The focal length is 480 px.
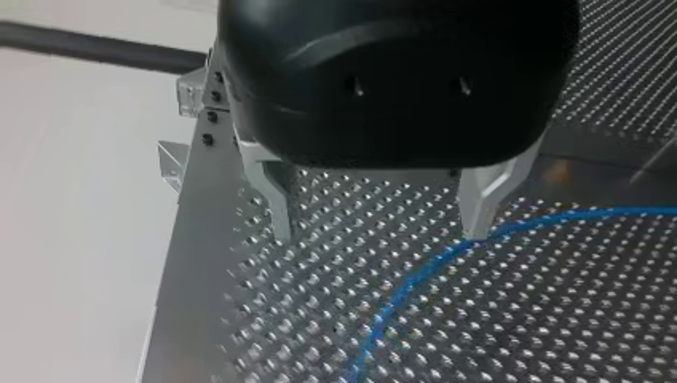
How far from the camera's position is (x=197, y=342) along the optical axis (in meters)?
0.34

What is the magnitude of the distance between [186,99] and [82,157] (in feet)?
0.44

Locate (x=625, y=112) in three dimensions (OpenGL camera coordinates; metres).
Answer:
(0.361, 0.121, -0.626)

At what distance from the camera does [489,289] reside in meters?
0.41

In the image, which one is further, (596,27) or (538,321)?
(596,27)

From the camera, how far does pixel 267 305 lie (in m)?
0.36

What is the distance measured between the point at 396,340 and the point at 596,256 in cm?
22.9

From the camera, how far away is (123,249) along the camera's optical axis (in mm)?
381

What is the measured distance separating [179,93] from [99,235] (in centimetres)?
20.0

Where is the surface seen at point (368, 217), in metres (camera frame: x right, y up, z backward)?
(0.022, -0.010, -0.434)

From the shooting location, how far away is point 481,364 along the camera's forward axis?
37.0 centimetres

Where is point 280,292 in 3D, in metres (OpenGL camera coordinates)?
(-0.049, -0.066, -0.372)

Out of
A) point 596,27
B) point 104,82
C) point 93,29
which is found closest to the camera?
point 104,82

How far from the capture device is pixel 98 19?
0.56 m

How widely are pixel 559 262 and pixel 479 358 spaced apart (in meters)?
0.14

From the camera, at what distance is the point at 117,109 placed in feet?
1.60

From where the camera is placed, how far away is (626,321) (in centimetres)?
42.3

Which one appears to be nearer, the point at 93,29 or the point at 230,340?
the point at 230,340

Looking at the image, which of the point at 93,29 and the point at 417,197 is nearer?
the point at 417,197

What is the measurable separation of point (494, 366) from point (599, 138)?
0.35 meters

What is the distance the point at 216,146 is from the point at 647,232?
0.44 meters

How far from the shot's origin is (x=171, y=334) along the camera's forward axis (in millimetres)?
337

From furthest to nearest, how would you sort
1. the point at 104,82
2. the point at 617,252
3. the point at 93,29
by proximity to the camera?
the point at 93,29
the point at 104,82
the point at 617,252
